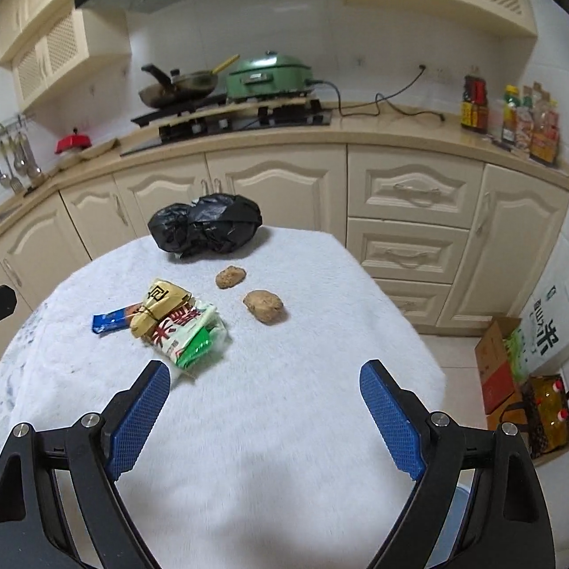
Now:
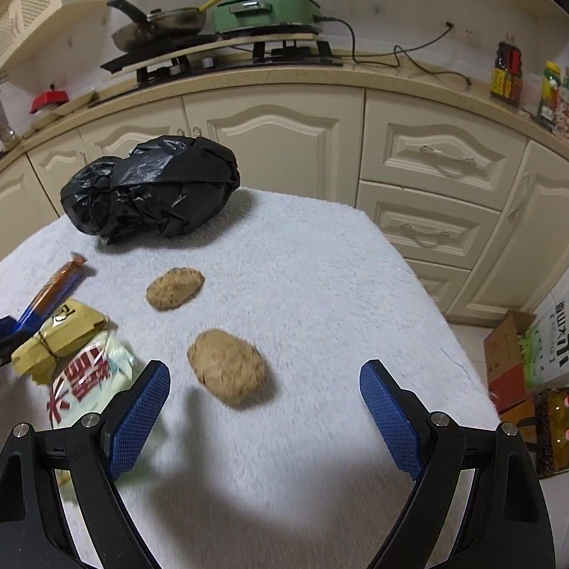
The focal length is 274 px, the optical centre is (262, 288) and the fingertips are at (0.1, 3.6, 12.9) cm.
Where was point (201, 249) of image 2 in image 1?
[242, 259]
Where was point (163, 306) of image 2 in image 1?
[225, 285]
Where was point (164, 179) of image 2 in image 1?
[223, 219]
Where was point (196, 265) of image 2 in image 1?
[241, 266]
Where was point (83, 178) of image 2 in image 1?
[166, 215]
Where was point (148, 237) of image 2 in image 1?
[207, 253]
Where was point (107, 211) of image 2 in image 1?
[185, 236]
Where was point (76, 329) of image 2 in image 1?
[172, 303]
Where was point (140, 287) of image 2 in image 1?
[208, 279]
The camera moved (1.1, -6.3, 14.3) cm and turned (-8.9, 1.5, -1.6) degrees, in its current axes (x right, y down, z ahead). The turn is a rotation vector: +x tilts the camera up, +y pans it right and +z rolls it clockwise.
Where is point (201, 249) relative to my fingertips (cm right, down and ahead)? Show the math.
Match in image 1: (242, 259)
Lens distortion: small
Without the rotation = (242, 259) rotated by (8.9, -1.5, 1.6) degrees = (236, 214)
Parallax in x = 236 - 201 = 35 px
Pixels from centre = 236 - 262 = -26 px
Depth = (focal length * move right - pixels from centre * move ahead) / parallax = (274 * 1.1 - (-26) * 14.3) / 35 = (301.4 - (-371.8)) / 35 = 673.2 / 35 = 19.2 cm
Right of the camera = (x - centre x) * depth / focal length = (201 - 262) * 19.2 / 274 = -4.3 cm
Down from the camera = (y - centre y) * depth / focal length = (249 - 288) * 19.2 / 274 = -2.7 cm
Offset = (right, down, depth) - fingertips = (-4.3, -2.7, 19.2) - (0.1, 3.6, 12.9) = (-4.4, -6.3, 6.3) cm
Is that point where the fingertips would close? no
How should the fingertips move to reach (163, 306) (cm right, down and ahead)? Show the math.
Match in image 1: (225, 285)
Lens distortion: small
Without the rotation = (225, 285) rotated by (8.9, -1.5, 1.6) degrees = (218, 241)
Parallax in y = 241 - 306 = -65 px
Pixels from centre = 241 - 288 = -47 px
Depth = (focal length * move down - pixels from centre * move ahead) / parallax = (274 * (-6.3) - (-47) * 14.3) / (-65) = (-1726.2 - (-672.1)) / (-65) = -1054.1 / (-65) = 16.2 cm
Right of the camera ≈ -6.2 cm
Down from the camera ≈ 1.1 cm
Offset = (right, down, depth) - fingertips = (-6.2, 1.1, 16.2) - (0.1, 3.6, 12.9) = (-6.3, -2.5, 3.3) cm
Is that point where the fingertips would close? no
